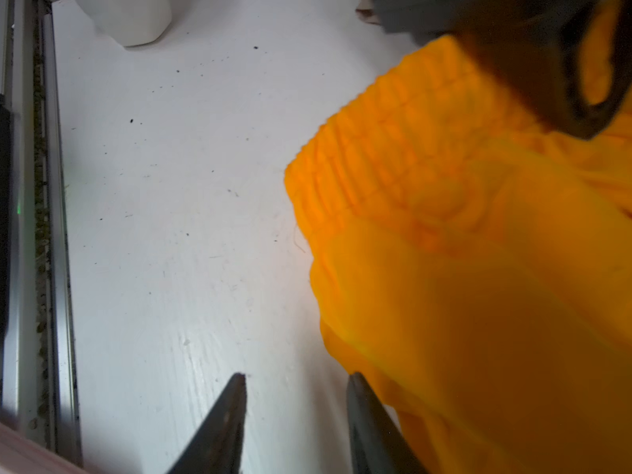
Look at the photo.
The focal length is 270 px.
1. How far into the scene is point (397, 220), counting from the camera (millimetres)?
105
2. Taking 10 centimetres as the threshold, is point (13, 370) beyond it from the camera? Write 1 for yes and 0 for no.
1
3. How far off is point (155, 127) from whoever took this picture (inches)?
8.1
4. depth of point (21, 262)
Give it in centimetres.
16.5
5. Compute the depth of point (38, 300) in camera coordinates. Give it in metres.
0.163
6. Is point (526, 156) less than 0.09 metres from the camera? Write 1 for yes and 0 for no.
0
